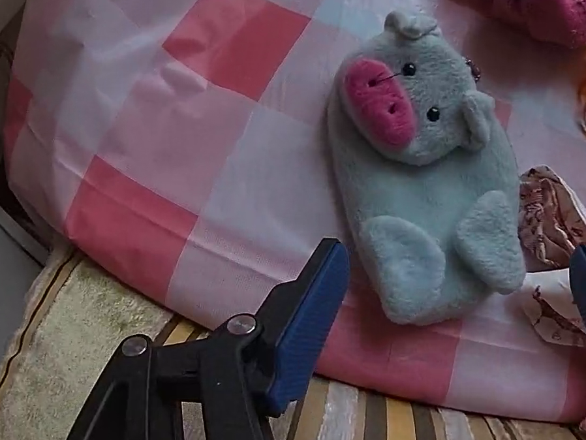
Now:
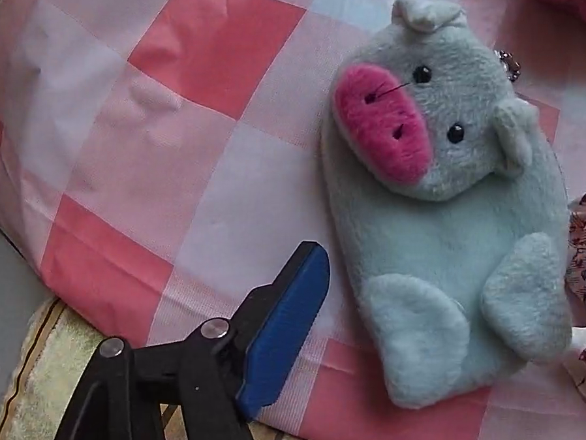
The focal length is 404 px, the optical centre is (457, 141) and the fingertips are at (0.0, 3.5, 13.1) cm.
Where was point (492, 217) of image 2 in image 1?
[460, 181]
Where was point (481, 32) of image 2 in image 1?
[450, 42]
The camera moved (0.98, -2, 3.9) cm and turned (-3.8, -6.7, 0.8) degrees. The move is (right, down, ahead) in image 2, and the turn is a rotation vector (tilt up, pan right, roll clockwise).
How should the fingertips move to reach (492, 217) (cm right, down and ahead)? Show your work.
In image 1: (460, 181)
Lens distortion: small
Corrected for the turn = (460, 181) rotated by (3.8, 6.7, -0.8) degrees = (508, 154)
Disparity in y = 154 - 217 = -63 px
Pixels from centre = 154 - 141 = 13 px
Depth = (focal length * move down - pixels from centre * move ahead) / disparity = (404 * (-2) - 13 * 3.9) / (-63) = (-808 - 50.7) / (-63) = -858.7 / (-63) = 13.6 cm
Right of the camera = (x - centre x) * depth / focal length = (492 - 457) * 13.6 / 404 = 1.2 cm
Down from the camera = (y - centre y) * depth / focal length = (217 - 141) * 13.6 / 404 = 2.6 cm
From the fingertips = (right, down, depth) - fingertips = (1.2, 2.6, 13.6) - (0.0, 3.5, 13.1) = (1.2, -0.9, 0.5) cm
Would the fingertips close on that exact spot? maybe
